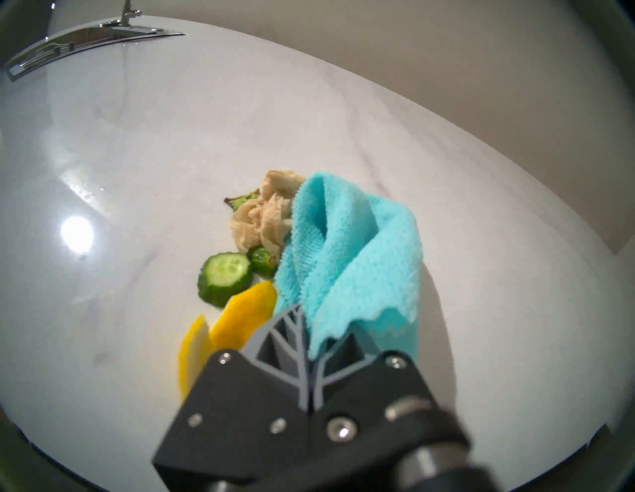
**Quick one: is the cucumber slice at (x=224, y=274) under 5 cm wide? True or false?**
true

**When you look at this picture and think about how far things are from the camera, which would you say is nearer, the wad at (x=264, y=216) or the cloth at (x=346, y=253)?**
the cloth

